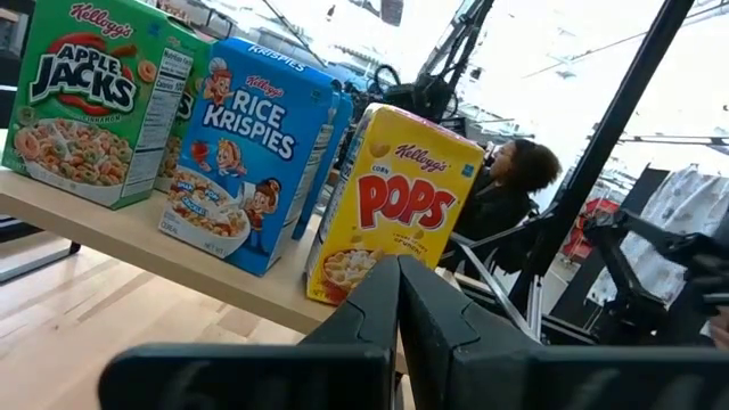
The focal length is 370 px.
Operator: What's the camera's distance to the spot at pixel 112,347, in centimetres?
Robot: 31.9 cm.
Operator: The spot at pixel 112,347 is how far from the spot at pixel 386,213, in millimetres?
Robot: 279 mm.
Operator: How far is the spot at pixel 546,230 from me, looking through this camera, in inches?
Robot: 29.6 in.
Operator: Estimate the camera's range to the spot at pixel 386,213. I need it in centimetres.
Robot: 22.5 cm.
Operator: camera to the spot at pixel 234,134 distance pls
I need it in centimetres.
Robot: 21.7 cm.
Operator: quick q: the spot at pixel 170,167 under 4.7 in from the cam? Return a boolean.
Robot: False
